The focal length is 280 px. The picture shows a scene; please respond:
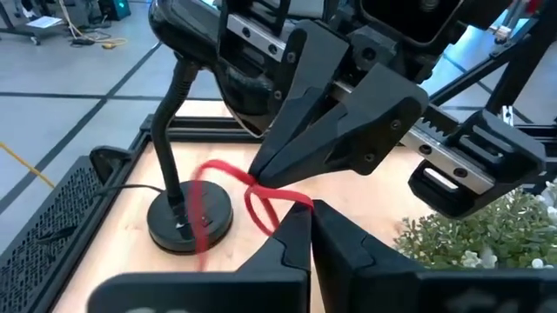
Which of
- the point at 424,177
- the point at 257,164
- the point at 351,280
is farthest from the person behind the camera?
the point at 424,177

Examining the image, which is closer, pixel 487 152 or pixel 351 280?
pixel 351 280

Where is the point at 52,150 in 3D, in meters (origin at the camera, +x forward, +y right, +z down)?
(1.870, -1.531, -0.059)

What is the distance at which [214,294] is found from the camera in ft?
0.115

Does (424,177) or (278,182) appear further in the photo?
(424,177)

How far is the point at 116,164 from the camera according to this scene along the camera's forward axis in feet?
1.673

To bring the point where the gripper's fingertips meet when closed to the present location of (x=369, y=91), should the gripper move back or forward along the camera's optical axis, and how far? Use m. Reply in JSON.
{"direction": "forward", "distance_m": 0.019}

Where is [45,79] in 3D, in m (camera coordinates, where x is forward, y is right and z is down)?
(2.673, -2.255, -0.769)

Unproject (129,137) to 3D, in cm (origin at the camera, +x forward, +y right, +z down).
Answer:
(200.7, -108.6, -15.7)

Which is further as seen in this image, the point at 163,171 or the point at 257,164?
the point at 163,171

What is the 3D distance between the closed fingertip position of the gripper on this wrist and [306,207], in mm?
13

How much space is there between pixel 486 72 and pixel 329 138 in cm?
54.6

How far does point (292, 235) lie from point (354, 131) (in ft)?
0.214

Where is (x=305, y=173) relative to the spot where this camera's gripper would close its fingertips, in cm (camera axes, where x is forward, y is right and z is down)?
(1.8, 0.1, -1.3)

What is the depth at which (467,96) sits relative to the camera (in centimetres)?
271.0

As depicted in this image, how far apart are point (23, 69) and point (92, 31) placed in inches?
49.55

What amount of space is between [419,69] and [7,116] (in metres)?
2.985

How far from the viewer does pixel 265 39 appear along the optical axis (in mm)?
166

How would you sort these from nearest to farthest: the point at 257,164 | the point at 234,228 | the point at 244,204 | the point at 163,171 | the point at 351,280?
the point at 351,280 < the point at 257,164 < the point at 163,171 < the point at 234,228 < the point at 244,204

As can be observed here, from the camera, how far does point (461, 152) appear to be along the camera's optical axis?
0.146 metres

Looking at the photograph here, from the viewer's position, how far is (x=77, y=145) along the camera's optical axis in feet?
6.328

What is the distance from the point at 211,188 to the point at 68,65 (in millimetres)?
3429

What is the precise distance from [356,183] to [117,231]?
402 millimetres

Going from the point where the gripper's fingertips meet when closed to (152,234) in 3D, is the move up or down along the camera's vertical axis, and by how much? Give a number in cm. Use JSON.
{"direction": "down", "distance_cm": 8.6}

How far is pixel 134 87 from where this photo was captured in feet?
8.619

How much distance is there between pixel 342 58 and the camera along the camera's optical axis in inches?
5.21

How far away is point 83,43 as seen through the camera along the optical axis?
11.209ft
